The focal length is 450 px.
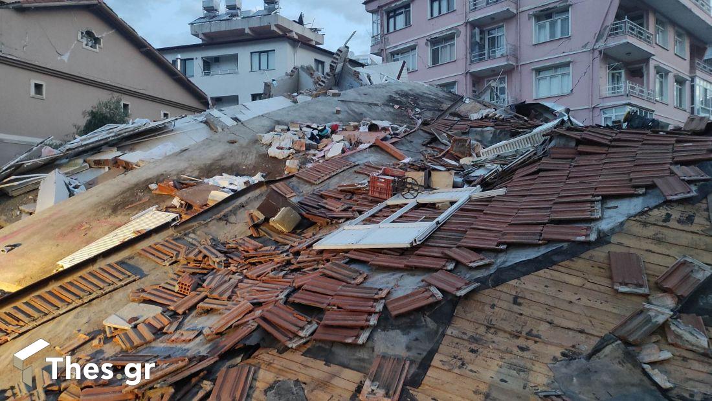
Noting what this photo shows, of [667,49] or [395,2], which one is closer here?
[667,49]

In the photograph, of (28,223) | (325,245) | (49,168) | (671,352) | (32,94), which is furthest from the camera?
(32,94)

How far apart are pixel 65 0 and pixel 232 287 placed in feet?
58.2

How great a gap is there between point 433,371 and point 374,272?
78.3 inches

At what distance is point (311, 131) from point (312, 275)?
28.9ft

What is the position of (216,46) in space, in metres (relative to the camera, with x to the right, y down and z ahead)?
(-9.94, -10.98, 31.78)

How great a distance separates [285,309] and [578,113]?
20.8 m

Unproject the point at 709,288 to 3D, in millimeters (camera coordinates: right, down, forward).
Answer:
(3573, 889, 4504)

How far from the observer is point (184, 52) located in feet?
108

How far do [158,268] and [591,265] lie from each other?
7206 millimetres

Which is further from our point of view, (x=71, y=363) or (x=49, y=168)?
(x=49, y=168)

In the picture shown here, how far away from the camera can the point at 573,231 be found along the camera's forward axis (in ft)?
17.8

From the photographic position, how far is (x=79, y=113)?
1912 centimetres

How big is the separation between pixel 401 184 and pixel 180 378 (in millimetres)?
5880

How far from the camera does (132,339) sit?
6.31 meters

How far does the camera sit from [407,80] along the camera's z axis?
885 inches

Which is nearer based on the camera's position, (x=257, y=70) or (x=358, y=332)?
(x=358, y=332)

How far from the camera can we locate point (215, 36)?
125 ft

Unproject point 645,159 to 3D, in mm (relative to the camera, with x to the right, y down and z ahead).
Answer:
(4441, -637, 6852)

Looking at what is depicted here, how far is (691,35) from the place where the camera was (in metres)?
25.1

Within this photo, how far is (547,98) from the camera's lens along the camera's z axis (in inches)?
910

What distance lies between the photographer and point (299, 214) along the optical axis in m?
9.27

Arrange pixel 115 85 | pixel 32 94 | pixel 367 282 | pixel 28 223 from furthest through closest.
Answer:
pixel 115 85, pixel 32 94, pixel 28 223, pixel 367 282
